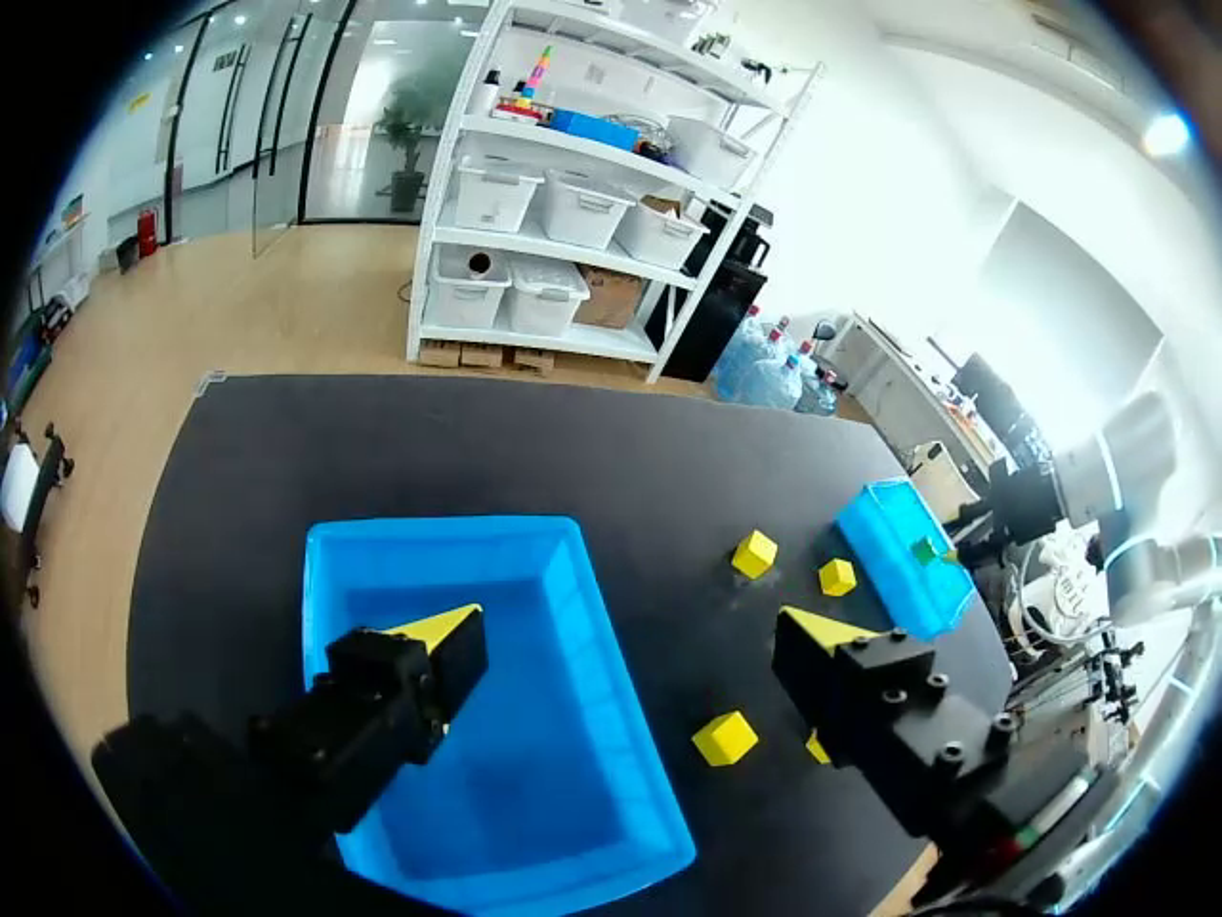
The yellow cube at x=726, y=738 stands 28 mm high.
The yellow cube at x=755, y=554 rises 29 mm from the work surface.
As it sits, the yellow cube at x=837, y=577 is 31 mm tall.
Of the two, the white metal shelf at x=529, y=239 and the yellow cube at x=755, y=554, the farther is the white metal shelf.
